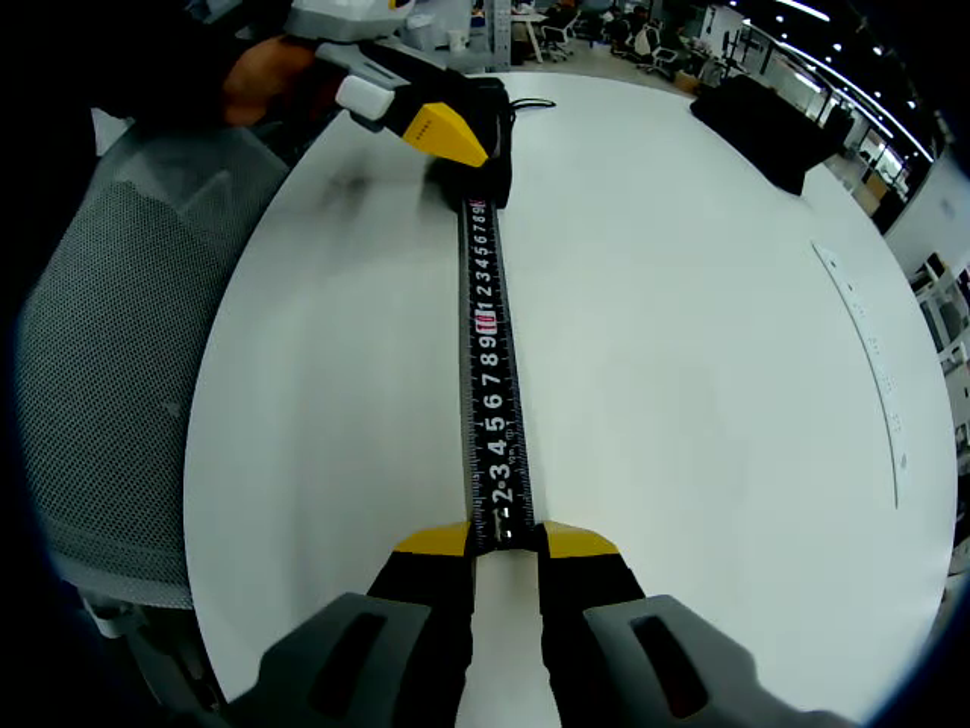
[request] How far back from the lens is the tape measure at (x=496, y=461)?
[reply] That's 123 millimetres.
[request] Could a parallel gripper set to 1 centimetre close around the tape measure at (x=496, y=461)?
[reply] no
